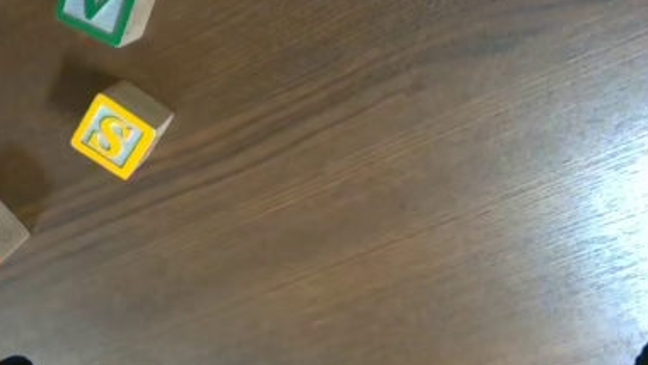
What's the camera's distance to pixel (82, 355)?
about 337 millimetres
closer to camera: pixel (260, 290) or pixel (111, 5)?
pixel (111, 5)
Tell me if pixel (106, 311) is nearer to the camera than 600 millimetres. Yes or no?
yes
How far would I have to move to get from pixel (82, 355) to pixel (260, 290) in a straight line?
about 124 millimetres
